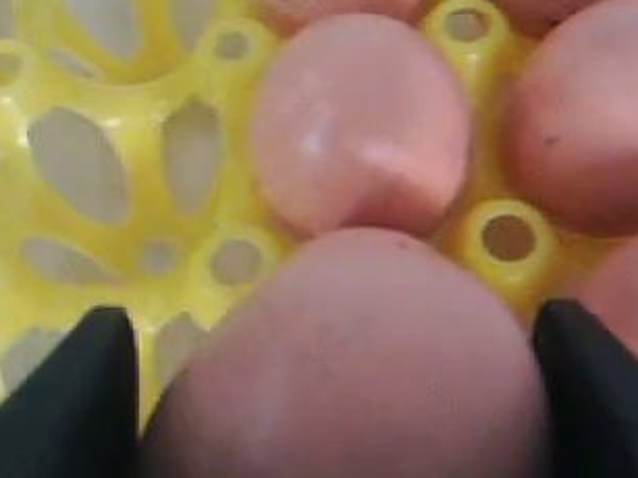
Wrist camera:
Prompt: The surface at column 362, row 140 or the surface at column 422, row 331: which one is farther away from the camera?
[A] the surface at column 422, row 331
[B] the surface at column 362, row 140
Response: [B]

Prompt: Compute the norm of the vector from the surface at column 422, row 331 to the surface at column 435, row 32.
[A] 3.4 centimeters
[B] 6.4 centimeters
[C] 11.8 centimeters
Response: [C]

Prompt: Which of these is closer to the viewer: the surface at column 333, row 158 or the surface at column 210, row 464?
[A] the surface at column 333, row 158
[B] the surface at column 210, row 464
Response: [B]

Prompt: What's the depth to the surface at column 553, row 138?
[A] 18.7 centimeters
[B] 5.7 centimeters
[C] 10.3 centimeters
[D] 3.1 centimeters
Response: [A]

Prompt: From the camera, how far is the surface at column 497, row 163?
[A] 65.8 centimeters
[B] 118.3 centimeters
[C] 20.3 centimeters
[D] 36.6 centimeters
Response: [C]

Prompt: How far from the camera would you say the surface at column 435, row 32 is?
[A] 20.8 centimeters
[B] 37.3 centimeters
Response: [A]

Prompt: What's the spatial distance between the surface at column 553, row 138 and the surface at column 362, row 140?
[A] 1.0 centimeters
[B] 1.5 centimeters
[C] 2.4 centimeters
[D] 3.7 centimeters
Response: [D]

